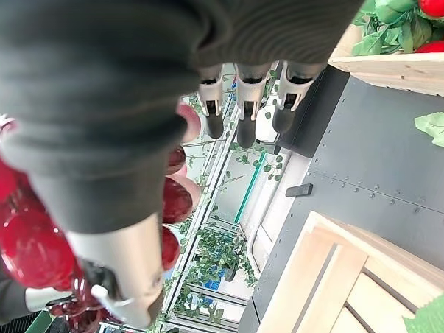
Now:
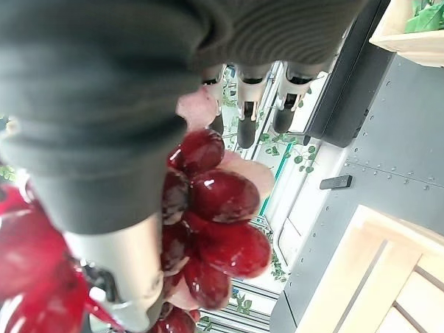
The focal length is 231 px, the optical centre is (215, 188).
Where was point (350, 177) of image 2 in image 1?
[311, 185]
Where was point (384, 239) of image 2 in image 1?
[334, 242]
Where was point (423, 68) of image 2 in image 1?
[372, 88]
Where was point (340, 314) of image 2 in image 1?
[296, 316]
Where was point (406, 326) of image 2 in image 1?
[355, 325]
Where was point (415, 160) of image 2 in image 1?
[364, 170]
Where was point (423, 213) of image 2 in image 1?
[369, 219]
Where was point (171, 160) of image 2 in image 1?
hidden
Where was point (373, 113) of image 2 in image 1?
[331, 127]
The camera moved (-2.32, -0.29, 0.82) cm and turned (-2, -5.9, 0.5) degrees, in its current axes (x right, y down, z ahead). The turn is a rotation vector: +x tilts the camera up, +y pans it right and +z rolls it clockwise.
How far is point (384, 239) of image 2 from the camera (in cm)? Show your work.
Match in image 1: (334, 242)
Lens distortion: small
Without the rotation = (334, 242) rotated by (2, 5.9, -0.5) degrees = (365, 235)
Parallax in x = 365 - 384 = -19 px
Pixels from centre = 365 - 215 = 150 px
Depth = (focal length * move right - pixels from centre * move ahead) / parallax = (231 * (-2.32) - 150 * 0.82) / (-19) = (-535.92 - 123) / (-19) = -658.92 / (-19) = 34.7 cm
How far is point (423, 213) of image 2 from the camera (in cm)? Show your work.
Match in image 1: (369, 219)
Lens distortion: small
Without the rotation = (369, 219) rotated by (2, 5.9, -0.5) degrees = (406, 211)
Parallax in x = 406 - 423 = -17 px
Pixels from centre = 406 - 215 = 191 px
Depth = (focal length * move right - pixels from centre * move ahead) / parallax = (231 * (-2.32) - 191 * 0.82) / (-17) = (-535.92 - 156.62) / (-17) = -692.54 / (-17) = 40.7 cm
